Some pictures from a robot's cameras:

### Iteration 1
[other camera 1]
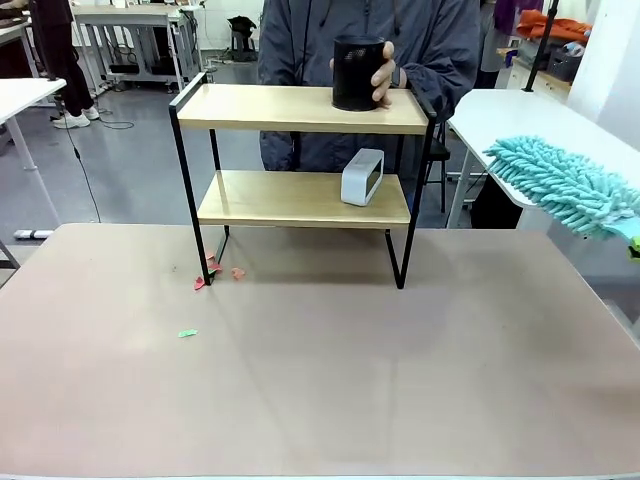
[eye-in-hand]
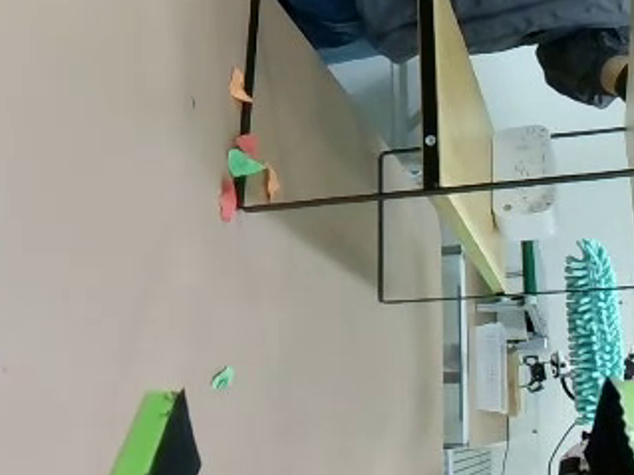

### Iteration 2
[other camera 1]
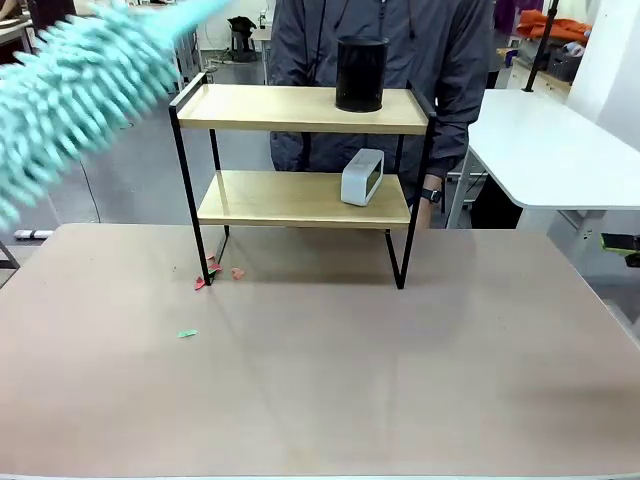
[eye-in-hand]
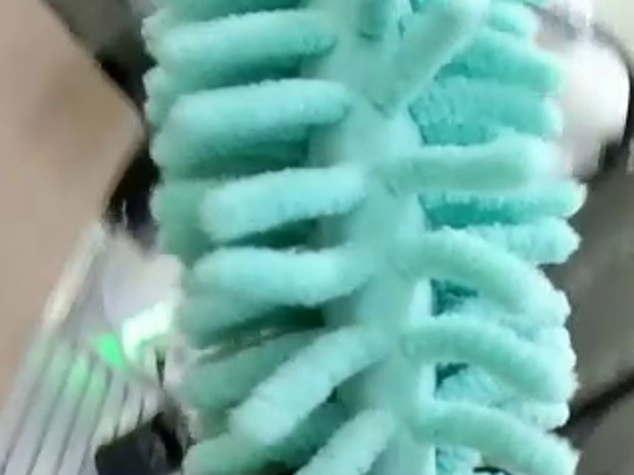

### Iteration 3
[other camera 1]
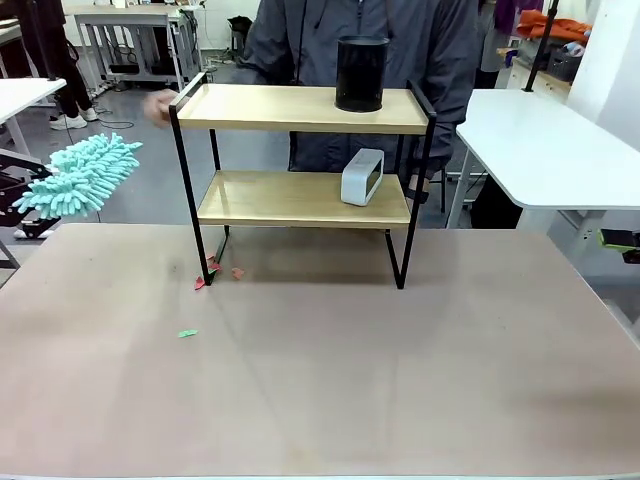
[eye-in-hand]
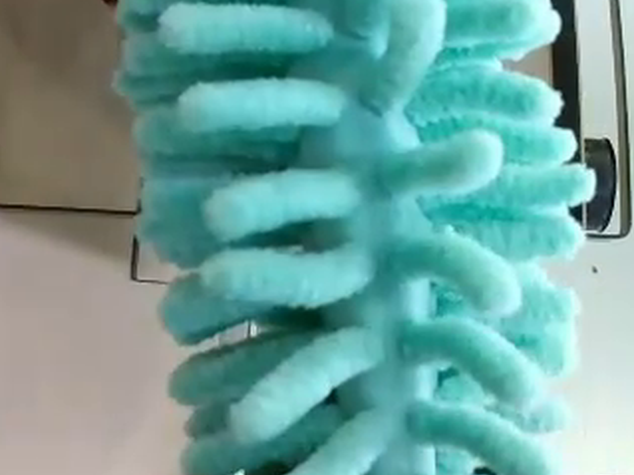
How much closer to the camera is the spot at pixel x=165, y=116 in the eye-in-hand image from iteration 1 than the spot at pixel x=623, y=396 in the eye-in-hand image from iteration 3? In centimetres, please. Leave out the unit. 288.8
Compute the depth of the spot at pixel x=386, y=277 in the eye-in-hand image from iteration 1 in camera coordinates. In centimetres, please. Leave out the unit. 94.6
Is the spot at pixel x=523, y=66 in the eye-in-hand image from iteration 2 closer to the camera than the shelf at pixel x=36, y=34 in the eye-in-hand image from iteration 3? Yes
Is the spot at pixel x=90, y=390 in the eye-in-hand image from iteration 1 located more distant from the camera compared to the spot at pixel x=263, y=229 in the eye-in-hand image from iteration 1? No
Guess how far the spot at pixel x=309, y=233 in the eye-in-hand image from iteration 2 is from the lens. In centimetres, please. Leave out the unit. 10.6
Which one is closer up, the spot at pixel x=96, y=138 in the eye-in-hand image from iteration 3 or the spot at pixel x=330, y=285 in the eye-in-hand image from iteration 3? spot at pixel x=330, y=285 in the eye-in-hand image from iteration 3
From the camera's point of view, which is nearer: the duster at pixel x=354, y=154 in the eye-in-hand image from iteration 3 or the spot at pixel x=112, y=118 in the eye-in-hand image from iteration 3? duster at pixel x=354, y=154 in the eye-in-hand image from iteration 3
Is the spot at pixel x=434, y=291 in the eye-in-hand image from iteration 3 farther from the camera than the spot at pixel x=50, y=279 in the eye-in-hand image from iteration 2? No
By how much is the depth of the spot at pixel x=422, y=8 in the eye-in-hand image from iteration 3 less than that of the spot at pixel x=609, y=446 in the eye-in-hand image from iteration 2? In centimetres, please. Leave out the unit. 253.5
